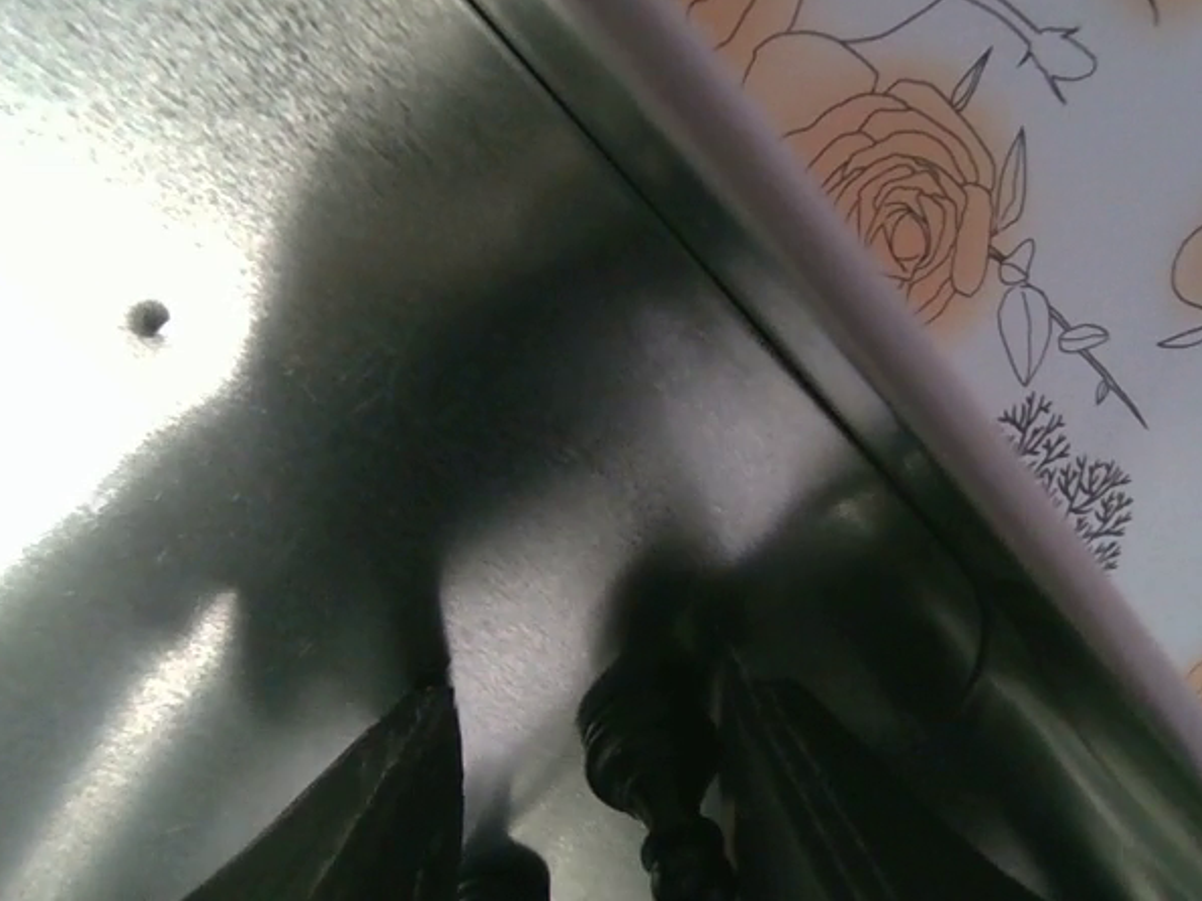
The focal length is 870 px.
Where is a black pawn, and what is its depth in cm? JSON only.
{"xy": [644, 727], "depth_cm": 9.7}
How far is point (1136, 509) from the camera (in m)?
0.108
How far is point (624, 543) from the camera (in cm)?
9.3
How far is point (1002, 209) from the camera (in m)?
0.088
